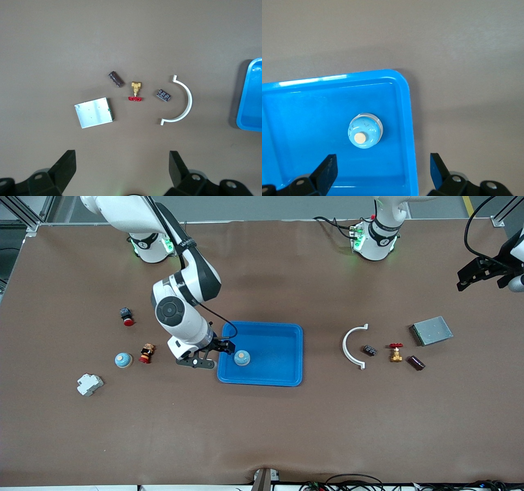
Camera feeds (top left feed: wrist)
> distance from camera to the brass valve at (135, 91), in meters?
The brass valve at (135, 91) sits about 0.599 m away.
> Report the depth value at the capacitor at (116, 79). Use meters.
Depth: 0.599 m.
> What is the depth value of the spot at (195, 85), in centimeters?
That's 60.4 cm.
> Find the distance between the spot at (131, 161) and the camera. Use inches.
It's 26.7 in away.
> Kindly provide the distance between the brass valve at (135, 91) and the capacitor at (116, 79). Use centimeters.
Roughly 8.7 cm in a straight line.
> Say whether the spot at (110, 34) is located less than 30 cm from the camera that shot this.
No
